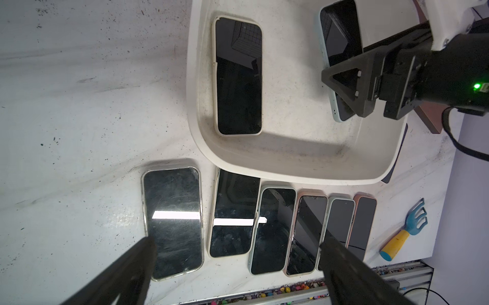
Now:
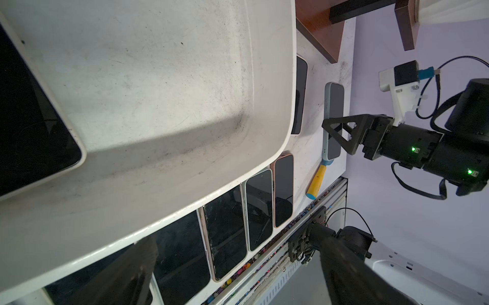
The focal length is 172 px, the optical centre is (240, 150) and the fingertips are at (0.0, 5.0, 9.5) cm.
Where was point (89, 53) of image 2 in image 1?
[280, 80]
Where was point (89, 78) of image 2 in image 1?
[275, 92]
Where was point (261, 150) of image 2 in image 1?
[359, 172]
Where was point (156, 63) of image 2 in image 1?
[305, 93]
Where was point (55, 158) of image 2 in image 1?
[250, 126]
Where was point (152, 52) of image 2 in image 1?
[306, 87]
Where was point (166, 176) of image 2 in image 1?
[290, 162]
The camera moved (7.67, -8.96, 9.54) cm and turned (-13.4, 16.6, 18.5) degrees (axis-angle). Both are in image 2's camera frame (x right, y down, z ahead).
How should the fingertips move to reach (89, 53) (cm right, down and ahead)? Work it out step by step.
Match in image 1: (280, 80)
Lens distortion: small
Without the rotation = (280, 80) rotated by (13.4, -16.6, -18.5) degrees = (198, 26)
Shift in x = 198 - 89 = 109 px
Pixels from centre = 198 - 240 = -42 px
Depth = (focal length * move right - pixels from centre * move ahead) / shift = (172 * 7.67 - (-42) * 9.54) / 109 = (1319.24 - (-400.68)) / 109 = 1719.92 / 109 = 15.8 cm
Right of the camera ≈ -13.9 cm
Down from the camera ≈ -8.3 cm
From the fingertips = (right, down, depth) - fingertips = (-13.9, -8.3, 15.8) - (0.0, 5.0, 9.5) = (-13.9, -13.3, 6.3) cm
If I closed now, would that point be between the fingertips? no
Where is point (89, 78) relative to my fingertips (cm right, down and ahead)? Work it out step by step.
Match in image 1: (275, 92)
Lens distortion: small
Without the rotation = (275, 92) rotated by (13.4, -16.6, -18.5) degrees = (197, 42)
Shift in x = 197 - 89 = 108 px
Pixels from centre = 197 - 240 = -43 px
Depth = (focal length * move right - pixels from centre * move ahead) / shift = (172 * 7.67 - (-43) * 9.54) / 108 = (1319.24 - (-410.22)) / 108 = 1729.46 / 108 = 16.0 cm
Right of the camera ≈ -14.1 cm
Down from the camera ≈ -6.3 cm
From the fingertips = (right, down, depth) - fingertips = (-14.1, -6.3, 16.0) - (0.0, 5.0, 9.5) = (-14.1, -11.3, 6.5) cm
If I closed now, would that point be between the fingertips? no
